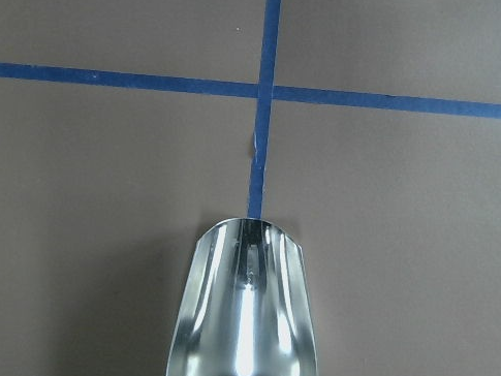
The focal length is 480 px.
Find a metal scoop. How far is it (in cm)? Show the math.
Pixel: (243, 346)
Endpoints: (178, 317), (309, 317)
Span in pixels = 309 - 178 = 131 px
Actual span ≈ 8.8 cm
Distance = focal length * actual span / span in pixels = 480 * 8.8 / 131 = 32.2 cm
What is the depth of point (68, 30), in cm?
33.0
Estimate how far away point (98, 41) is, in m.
0.330
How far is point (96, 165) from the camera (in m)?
0.335
